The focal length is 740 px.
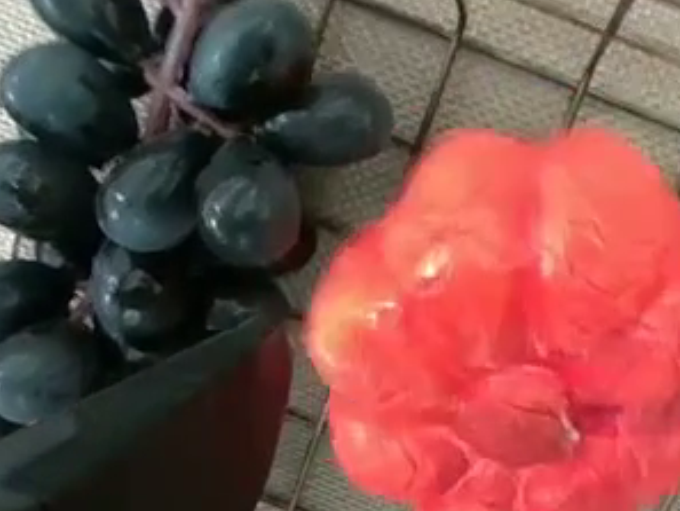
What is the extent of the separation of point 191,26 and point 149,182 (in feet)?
0.088

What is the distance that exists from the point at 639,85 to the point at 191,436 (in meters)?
0.111

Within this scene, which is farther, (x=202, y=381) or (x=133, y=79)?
(x=133, y=79)

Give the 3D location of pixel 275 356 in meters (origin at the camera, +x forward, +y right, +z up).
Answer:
(0.107, -0.008, -0.014)

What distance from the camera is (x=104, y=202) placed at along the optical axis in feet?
0.433

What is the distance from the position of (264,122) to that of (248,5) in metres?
0.019

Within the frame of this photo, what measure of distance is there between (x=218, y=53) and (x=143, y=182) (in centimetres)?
2.5

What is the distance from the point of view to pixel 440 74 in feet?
0.511

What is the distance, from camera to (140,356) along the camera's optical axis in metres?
0.147

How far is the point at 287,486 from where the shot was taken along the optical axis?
193 millimetres

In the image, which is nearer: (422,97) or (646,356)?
(646,356)

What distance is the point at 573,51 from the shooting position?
0.482 feet

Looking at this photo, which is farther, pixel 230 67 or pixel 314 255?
pixel 314 255

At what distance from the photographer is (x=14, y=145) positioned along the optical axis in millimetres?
139

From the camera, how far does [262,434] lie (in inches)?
4.00

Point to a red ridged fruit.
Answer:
[530, 360]

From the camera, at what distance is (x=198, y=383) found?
0.087m

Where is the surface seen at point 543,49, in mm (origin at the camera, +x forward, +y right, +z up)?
(149, 42, 43)
